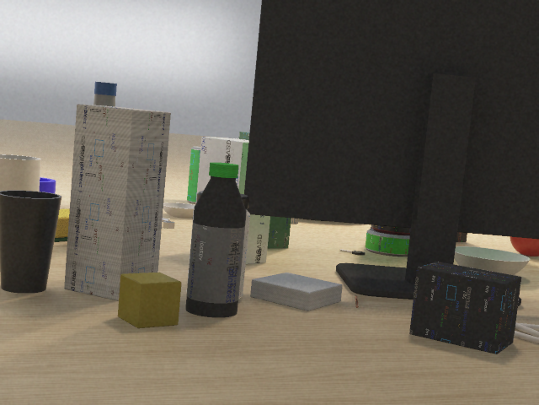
shallower of the box at [296, 291] and pixel [488, 262] = box at [296, 291]
camera depth of the can at [386, 244] (cm) = 133.9
camera depth of the monitor at [398, 122] (cm) = 107.7
camera proximity pixel [184, 185] vs the bowl at [489, 263] = bowl at [489, 263]
depth to pixel [64, 243] (cm) = 117.9
farther of pixel [350, 232] and pixel [3, 384] = pixel [350, 232]
